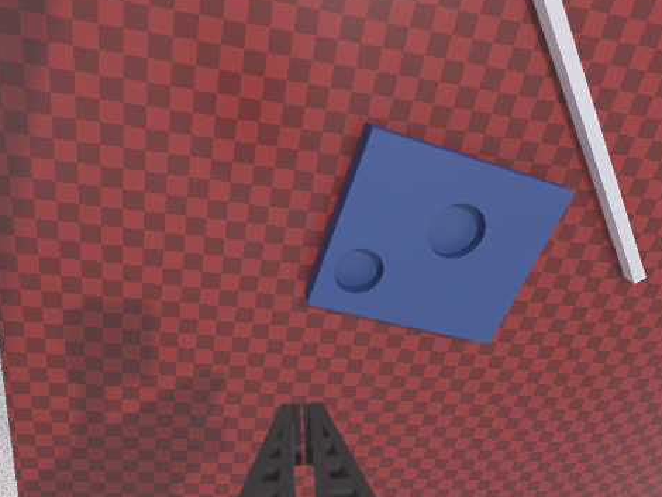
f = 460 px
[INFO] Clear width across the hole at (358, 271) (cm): 3.1 centimetres
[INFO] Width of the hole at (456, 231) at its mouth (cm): 3.6 centimetres
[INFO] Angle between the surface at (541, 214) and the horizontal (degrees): 0°
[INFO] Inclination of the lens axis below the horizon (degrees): 63°
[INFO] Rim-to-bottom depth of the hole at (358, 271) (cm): 0.9 centimetres
